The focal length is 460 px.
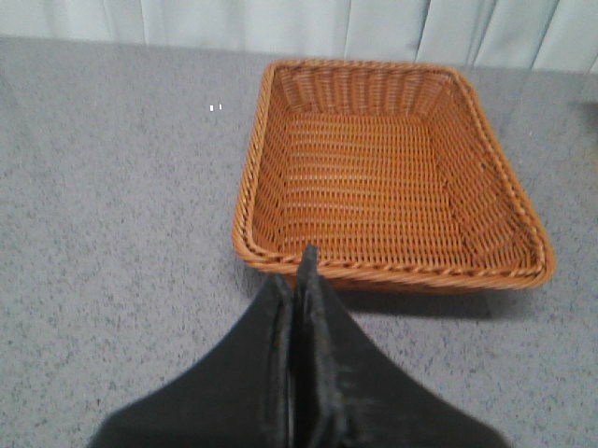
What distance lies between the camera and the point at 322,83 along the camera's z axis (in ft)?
1.87

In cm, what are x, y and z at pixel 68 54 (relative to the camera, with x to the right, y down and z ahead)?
(-34.8, -22.4, 69.6)

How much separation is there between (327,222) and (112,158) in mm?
257

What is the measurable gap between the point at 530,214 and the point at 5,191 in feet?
1.61

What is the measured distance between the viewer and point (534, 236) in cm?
35.7

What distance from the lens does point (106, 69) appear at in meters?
0.67

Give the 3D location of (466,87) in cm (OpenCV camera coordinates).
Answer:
(19.2, -13.4, 53.1)

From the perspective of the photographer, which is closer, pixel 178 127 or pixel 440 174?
pixel 440 174

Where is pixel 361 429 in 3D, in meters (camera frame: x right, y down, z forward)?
(0.007, 0.027, 0.056)

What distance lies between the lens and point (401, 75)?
0.57 m

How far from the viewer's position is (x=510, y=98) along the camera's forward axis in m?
0.66

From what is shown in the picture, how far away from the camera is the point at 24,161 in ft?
1.64

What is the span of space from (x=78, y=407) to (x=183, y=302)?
0.332 ft

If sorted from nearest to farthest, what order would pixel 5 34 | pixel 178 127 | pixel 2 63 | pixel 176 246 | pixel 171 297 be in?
1. pixel 171 297
2. pixel 176 246
3. pixel 178 127
4. pixel 2 63
5. pixel 5 34

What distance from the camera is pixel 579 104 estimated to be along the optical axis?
657 mm

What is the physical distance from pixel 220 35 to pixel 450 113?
38.7 centimetres

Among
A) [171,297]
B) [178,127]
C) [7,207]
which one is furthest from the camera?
[178,127]

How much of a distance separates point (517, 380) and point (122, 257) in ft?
1.10

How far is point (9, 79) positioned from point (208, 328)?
49.9cm

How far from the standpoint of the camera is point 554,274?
0.41 meters

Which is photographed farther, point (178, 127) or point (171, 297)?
point (178, 127)

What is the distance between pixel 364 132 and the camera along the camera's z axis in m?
0.56

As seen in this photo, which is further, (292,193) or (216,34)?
(216,34)
